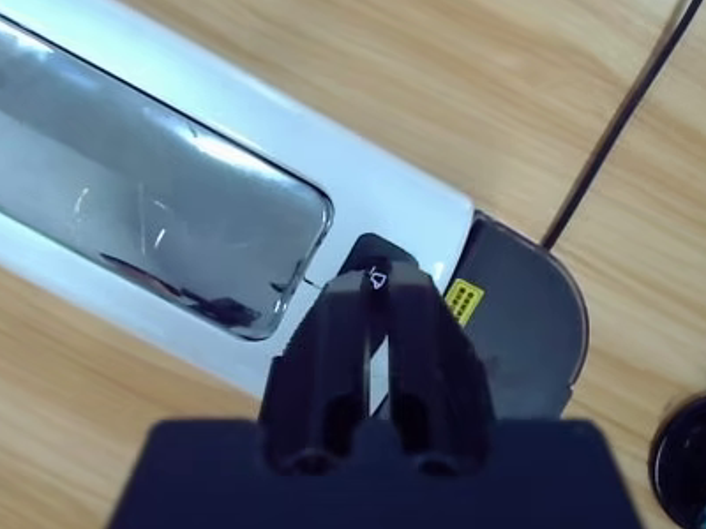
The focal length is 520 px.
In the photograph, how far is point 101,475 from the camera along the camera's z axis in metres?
0.378

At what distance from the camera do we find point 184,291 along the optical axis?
15.7 cm

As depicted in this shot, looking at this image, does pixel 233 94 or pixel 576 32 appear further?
pixel 576 32

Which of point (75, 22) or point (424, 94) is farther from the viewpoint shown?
point (424, 94)

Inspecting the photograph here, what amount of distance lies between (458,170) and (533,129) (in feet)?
0.196

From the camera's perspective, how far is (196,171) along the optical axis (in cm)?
15.4

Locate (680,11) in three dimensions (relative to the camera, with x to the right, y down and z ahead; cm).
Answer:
(22.7, -17.5, 36.4)

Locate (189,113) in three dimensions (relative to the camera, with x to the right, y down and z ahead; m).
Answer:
(-0.048, -0.044, 0.159)

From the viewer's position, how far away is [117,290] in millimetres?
165

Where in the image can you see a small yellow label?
(463,302)

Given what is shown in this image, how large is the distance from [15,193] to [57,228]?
0.015 metres

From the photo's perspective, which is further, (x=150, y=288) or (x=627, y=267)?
(x=627, y=267)

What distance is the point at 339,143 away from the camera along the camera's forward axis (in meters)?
0.170

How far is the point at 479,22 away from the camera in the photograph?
1.208 ft

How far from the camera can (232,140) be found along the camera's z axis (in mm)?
159

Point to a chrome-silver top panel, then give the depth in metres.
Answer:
(64,147), 0.154 metres

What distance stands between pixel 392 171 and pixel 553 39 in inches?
10.42

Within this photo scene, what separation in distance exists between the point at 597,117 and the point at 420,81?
0.413 feet

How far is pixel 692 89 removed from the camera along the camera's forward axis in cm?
36.5
